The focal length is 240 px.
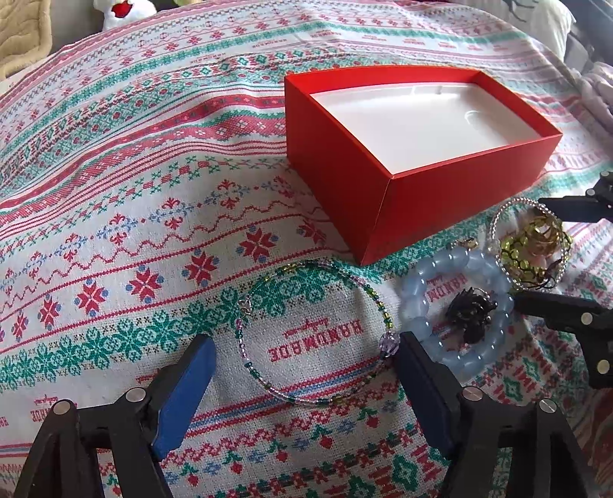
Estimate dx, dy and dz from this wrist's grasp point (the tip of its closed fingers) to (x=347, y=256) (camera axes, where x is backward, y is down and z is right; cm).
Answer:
(-0.2, -3.5, 2.0)

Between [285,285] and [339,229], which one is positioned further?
[339,229]

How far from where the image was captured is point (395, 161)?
0.121m

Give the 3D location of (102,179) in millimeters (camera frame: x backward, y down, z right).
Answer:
(-136, -48, -127)

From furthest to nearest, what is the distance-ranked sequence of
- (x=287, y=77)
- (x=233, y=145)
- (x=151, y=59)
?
(x=151, y=59) → (x=233, y=145) → (x=287, y=77)

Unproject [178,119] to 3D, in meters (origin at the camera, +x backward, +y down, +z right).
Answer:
(-0.172, -0.100, -0.093)

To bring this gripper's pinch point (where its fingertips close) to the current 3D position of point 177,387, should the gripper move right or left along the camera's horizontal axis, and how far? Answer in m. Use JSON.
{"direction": "left", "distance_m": 0.039}

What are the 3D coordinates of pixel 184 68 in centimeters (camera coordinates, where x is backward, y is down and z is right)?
(-20.1, -17.5, -11.4)

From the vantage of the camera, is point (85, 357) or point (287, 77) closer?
point (85, 357)

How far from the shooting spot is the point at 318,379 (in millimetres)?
103

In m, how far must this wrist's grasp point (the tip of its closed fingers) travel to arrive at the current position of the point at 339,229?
0.052

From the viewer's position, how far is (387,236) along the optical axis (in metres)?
0.119

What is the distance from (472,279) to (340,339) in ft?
0.267

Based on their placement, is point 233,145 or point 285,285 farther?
point 233,145

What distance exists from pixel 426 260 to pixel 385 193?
2.44 inches

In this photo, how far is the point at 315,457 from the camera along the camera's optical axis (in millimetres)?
87

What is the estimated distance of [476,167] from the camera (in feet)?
0.348

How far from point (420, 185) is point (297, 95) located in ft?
0.245

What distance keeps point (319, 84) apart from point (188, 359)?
15.1 centimetres

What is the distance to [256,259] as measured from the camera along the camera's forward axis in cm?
11.8

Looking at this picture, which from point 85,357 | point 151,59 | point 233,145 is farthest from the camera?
point 151,59

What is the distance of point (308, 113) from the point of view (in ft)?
0.393

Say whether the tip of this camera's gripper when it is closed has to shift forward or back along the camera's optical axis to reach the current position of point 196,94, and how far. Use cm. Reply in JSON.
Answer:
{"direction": "forward", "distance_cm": 4.4}

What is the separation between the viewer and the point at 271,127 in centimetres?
17.9

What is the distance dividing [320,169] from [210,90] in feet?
0.403

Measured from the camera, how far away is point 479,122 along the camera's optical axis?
0.154 metres

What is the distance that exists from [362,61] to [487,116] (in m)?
0.129
